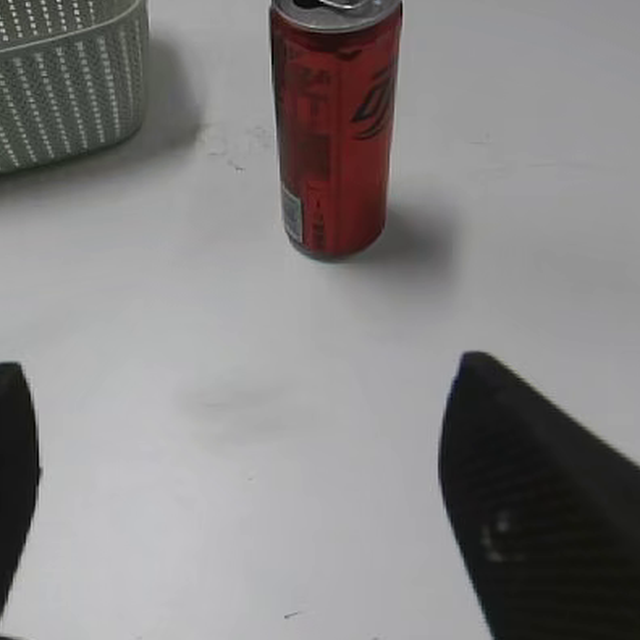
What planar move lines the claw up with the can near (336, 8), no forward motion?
right 4.1 cm; up 3.3 cm
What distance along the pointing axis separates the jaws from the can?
21.7 cm
